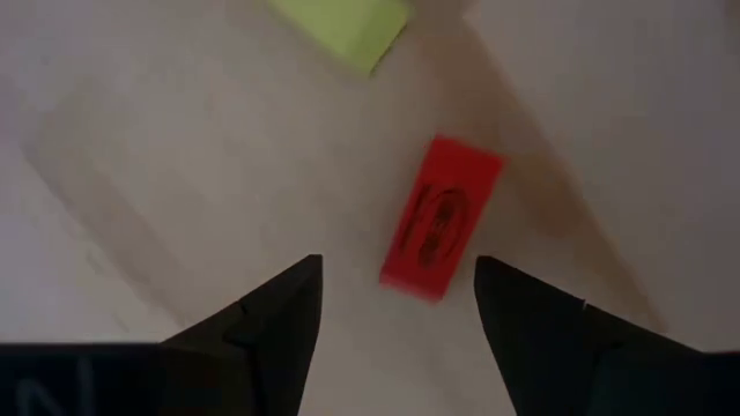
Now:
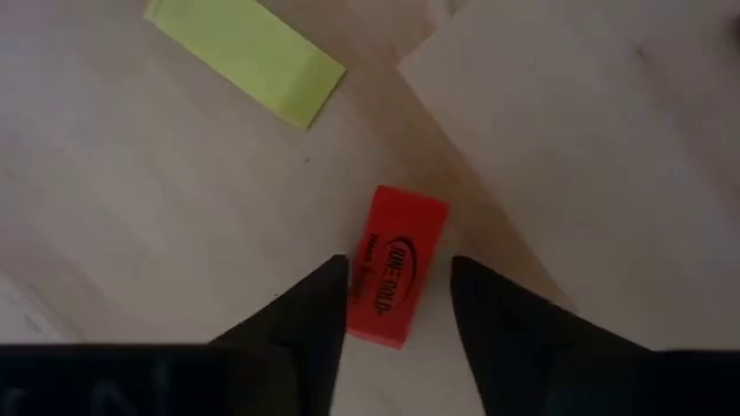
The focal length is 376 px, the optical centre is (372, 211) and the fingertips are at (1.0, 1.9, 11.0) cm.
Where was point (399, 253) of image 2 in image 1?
[448, 206]
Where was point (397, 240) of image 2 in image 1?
[448, 192]
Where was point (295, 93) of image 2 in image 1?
[361, 38]
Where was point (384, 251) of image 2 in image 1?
[434, 202]
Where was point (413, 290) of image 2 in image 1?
[459, 244]
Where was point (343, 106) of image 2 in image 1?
[409, 55]
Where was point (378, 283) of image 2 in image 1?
[425, 234]
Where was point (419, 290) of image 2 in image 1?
[465, 244]
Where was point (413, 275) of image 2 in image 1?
[460, 229]
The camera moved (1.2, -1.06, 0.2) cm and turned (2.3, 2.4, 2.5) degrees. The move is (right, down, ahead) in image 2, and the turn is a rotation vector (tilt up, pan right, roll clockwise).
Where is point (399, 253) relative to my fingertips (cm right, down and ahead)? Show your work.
Match in image 1: (448, 206)
Lens distortion: small
Without the rotation = (448, 206) rotated by (-2.3, -2.4, -2.5) degrees = (432, 218)
Disparity in y = 218 - 253 = -35 px
Pixels from centre = 218 - 211 = 7 px
Depth = (focal length * move down - pixels from centre * move ahead) / disparity = (376 * (-1.06) - 7 * 0.2) / (-35) = (-398.56 - 1.4) / (-35) = -399.96 / (-35) = 11.4 cm
Right of the camera = (x - centre x) * depth / focal length = (399 - 372) * 11.4 / 376 = 0.8 cm
Down from the camera = (y - centre y) * depth / focal length = (253 - 211) * 11.4 / 376 = 1.3 cm
From the fingertips = (right, down, depth) - fingertips = (0.8, 1.3, 11.4) - (1.0, 1.9, 11.0) = (-0.2, -0.6, 0.4) cm
Between the fingers? maybe
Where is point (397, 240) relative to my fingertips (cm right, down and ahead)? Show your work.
Match in image 1: (448, 192)
Lens distortion: small
Without the rotation = (448, 192) rotated by (-2.3, -2.4, -2.5) degrees = (431, 204)
Disparity in y = 204 - 240 = -36 px
Pixels from centre = 204 - 211 = -7 px
Depth = (focal length * move down - pixels from centre * move ahead) / disparity = (376 * (-1.06) - (-7) * 0.2) / (-36) = (-398.56 - (-1.4)) / (-36) = -397.16 / (-36) = 11.0 cm
Right of the camera = (x - centre x) * depth / focal length = (397 - 372) * 11.0 / 376 = 0.7 cm
Down from the camera = (y - centre y) * depth / focal length = (240 - 211) * 11.0 / 376 = 0.8 cm
From the fingertips = (right, down, depth) - fingertips = (0.7, 0.8, 11.0) - (1.0, 1.9, 11.0) = (-0.3, -1.1, 0.0) cm
Between the fingers? yes
